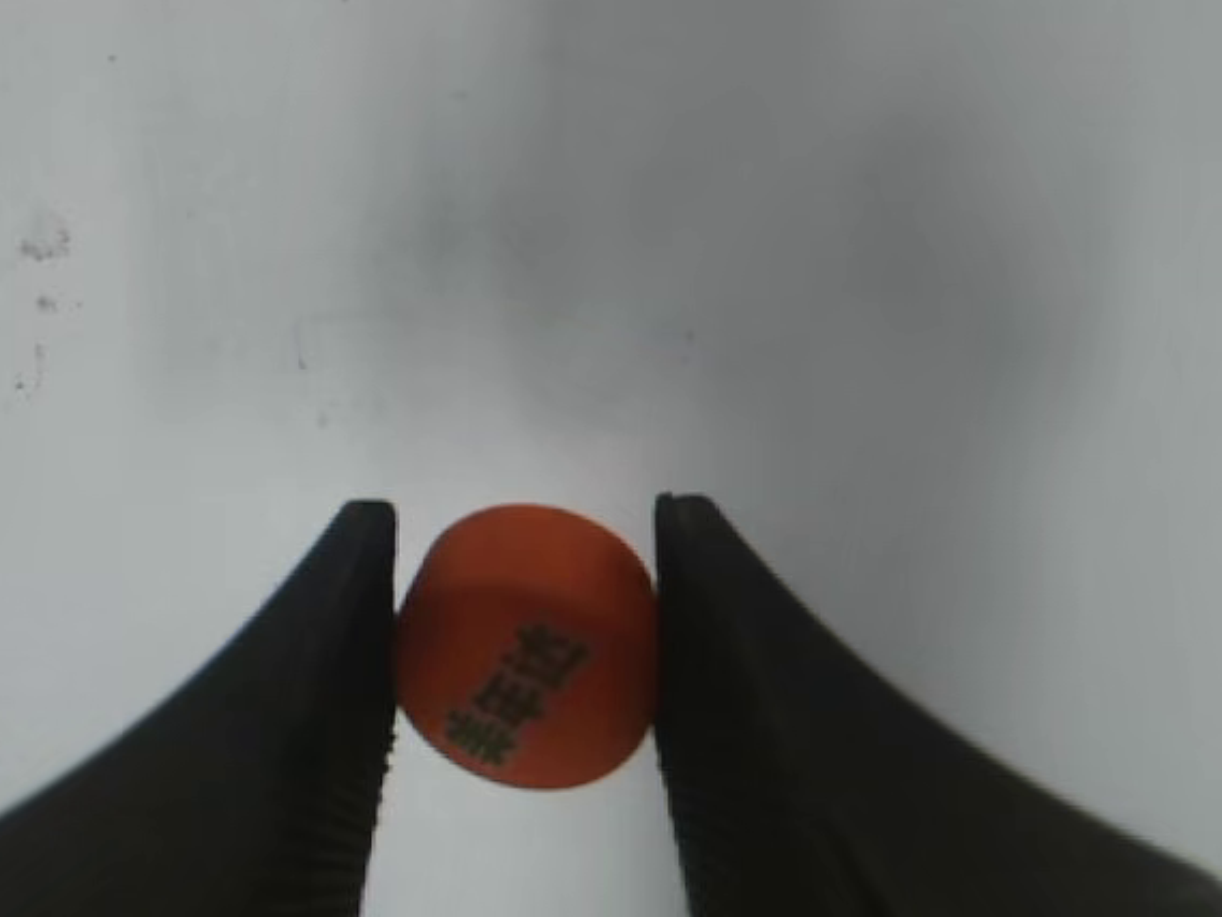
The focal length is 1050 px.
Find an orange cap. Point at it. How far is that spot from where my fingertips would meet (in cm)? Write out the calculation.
Where the fingertips would meet: pixel (529, 583), depth: about 12.1 cm
Orange cap: pixel (527, 649), depth: about 10.4 cm
Ahead = object depth - fingertip depth = 10.4 - 12.1 = -1.7 cm
Right of the fingertips: about 0.0 cm
Down from the fingertips: about 0.3 cm
Straight-line distance = sqrt(ahead^2 + right^2 + down^2) = sqrt((-1.7)^2 + 0.0^2 + 0.3^2) = 1.7 cm
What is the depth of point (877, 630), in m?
0.163
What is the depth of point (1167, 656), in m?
0.163
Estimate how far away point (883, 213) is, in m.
0.150
